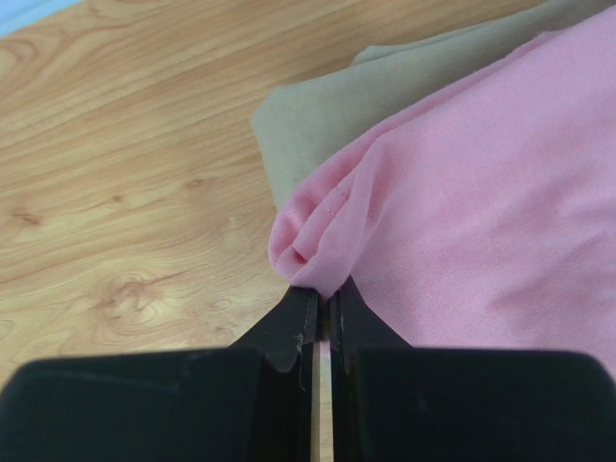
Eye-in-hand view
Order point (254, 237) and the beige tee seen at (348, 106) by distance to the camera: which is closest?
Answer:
beige tee seen at (348, 106)
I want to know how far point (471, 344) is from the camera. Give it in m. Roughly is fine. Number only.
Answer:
0.18
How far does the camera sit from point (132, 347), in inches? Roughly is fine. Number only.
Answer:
10
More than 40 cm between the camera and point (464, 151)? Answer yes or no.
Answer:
no
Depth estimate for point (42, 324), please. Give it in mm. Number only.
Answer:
251
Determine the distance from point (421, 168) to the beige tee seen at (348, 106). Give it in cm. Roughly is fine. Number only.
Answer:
5
